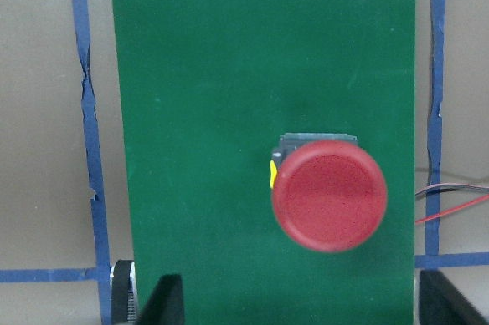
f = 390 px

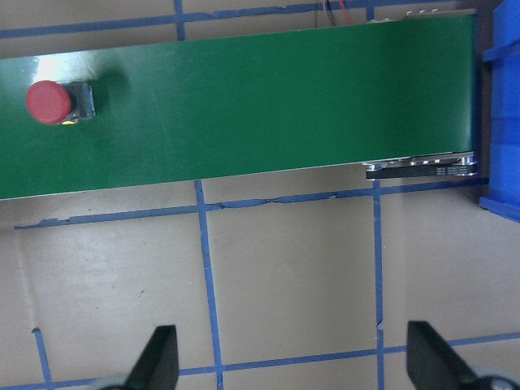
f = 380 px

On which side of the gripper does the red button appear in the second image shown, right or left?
Left

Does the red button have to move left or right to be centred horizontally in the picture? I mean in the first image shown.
Left

